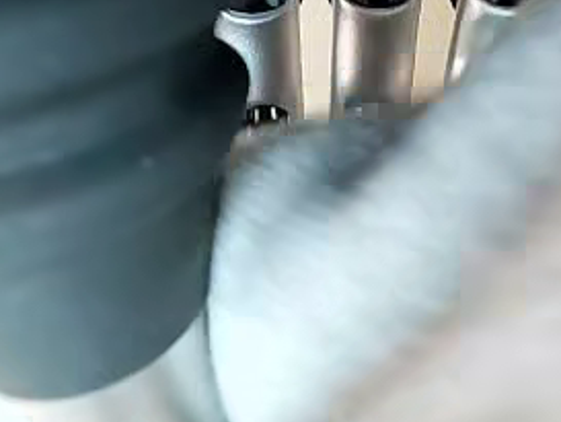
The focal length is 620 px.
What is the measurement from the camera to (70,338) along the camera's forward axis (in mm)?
69

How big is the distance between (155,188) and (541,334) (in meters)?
0.038

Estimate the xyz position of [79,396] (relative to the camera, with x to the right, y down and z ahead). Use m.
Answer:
(-0.023, 0.021, 0.075)

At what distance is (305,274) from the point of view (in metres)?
0.071

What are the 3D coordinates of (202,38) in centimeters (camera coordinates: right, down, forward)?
(-0.7, -1.7, 6.0)

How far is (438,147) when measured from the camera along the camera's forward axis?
0.063 meters

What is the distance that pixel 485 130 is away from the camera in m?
0.062

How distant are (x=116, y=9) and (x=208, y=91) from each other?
12 millimetres

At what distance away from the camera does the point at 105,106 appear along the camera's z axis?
5.5cm

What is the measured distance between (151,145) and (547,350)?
0.040 metres

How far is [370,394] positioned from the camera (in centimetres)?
6.7

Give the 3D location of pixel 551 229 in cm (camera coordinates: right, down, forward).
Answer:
(2.5, 0.2, 5.7)

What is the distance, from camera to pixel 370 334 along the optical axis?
0.066 meters

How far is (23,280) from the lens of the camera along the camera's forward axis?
0.062 meters

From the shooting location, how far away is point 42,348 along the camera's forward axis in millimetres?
69

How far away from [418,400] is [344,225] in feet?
0.063

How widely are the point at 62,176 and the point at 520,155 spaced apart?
43 mm
